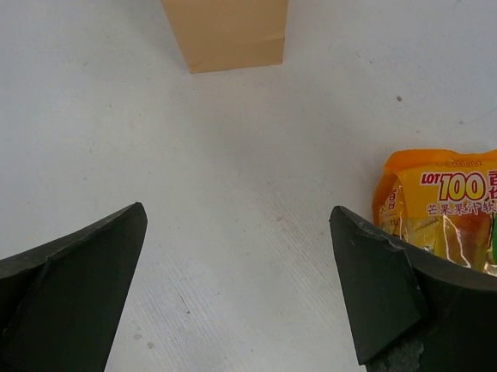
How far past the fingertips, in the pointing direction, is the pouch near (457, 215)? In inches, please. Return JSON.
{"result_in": 3.1}

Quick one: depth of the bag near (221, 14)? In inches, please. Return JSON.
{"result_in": 12.2}

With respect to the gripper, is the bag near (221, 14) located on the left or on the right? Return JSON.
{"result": "left"}

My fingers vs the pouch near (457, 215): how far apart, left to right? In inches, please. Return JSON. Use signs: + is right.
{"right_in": 7.4}

